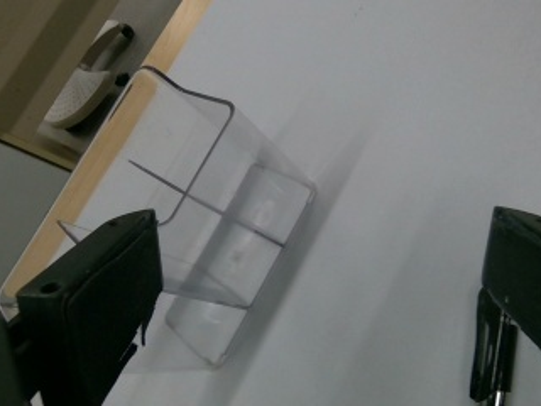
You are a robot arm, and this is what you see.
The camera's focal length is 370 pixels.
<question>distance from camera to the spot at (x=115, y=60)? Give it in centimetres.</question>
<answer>The camera is 187 centimetres from the spot at (x=115, y=60).</answer>
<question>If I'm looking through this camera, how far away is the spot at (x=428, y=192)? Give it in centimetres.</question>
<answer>That's 19 centimetres.</answer>
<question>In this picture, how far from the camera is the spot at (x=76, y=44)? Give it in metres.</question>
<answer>That's 1.26 metres.</answer>
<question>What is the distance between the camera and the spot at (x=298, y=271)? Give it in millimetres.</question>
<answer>It's about 211 millimetres away.</answer>
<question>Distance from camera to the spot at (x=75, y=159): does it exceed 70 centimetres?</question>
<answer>yes</answer>
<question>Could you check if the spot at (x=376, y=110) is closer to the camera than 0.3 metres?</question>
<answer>yes</answer>
